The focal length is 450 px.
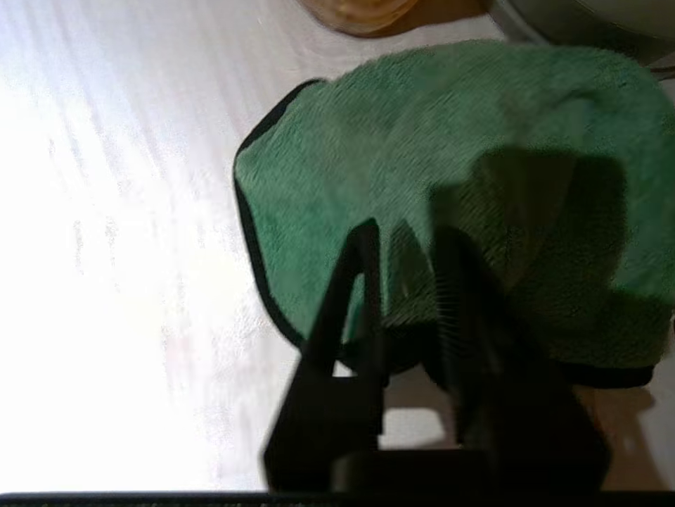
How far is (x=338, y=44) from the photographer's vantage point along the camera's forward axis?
0.692 ft

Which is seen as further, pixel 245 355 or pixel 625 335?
pixel 245 355

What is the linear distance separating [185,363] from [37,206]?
0.102 metres

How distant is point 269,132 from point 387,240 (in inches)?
3.06

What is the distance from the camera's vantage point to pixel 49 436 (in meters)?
0.230

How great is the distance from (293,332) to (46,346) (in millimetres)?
122

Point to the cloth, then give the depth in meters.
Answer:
(467, 141), 0.148 meters

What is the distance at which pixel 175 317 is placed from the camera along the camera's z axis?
0.223 m

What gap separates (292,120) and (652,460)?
0.779 feet

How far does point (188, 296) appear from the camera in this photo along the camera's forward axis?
0.728 ft

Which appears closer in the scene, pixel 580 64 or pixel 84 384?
pixel 580 64

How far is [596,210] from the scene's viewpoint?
6.10 inches

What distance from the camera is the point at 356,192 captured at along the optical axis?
173mm

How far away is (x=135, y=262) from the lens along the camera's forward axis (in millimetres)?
223

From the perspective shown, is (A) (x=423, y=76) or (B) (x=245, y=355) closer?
(A) (x=423, y=76)

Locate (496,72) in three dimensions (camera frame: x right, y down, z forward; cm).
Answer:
(5.6, -6.3, 15.4)

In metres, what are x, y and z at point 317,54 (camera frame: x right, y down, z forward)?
(-0.009, -0.093, 0.212)

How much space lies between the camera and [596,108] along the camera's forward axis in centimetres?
15.2
